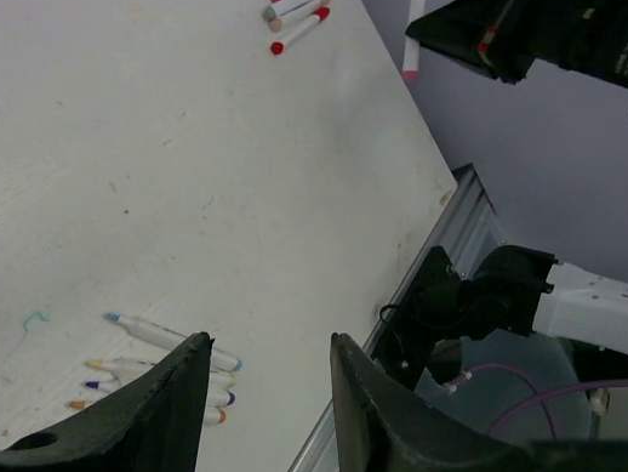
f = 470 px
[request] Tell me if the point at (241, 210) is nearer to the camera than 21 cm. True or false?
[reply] False.
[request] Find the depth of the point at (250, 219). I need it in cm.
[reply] Approx. 42.3 cm.
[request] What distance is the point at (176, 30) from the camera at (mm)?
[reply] Approx. 411 mm.
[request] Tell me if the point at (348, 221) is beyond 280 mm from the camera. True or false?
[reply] True.
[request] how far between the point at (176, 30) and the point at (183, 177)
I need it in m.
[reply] Approx. 0.133 m.
